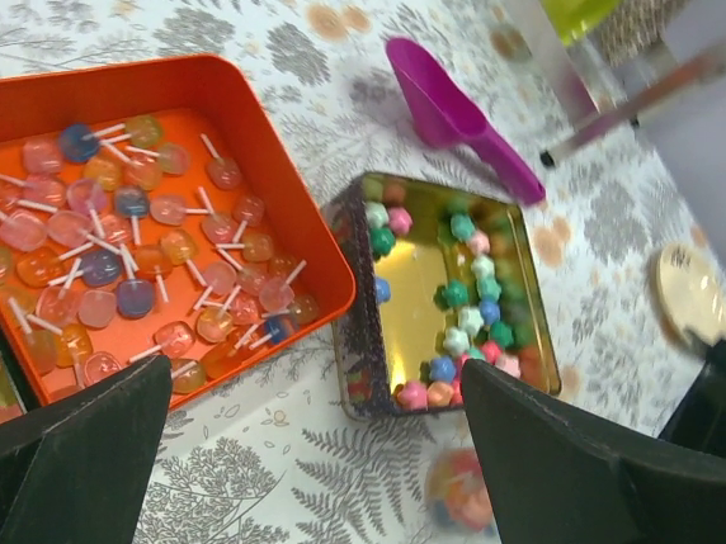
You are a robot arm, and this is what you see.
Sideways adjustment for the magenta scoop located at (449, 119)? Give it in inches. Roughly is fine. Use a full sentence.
Taken left-right from the claw, the magenta scoop located at (449, 119) is located 5 inches right.
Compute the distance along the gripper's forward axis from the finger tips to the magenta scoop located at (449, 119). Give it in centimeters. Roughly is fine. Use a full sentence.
The gripper's remaining advance to be level with the magenta scoop located at (449, 119) is 35 centimeters.
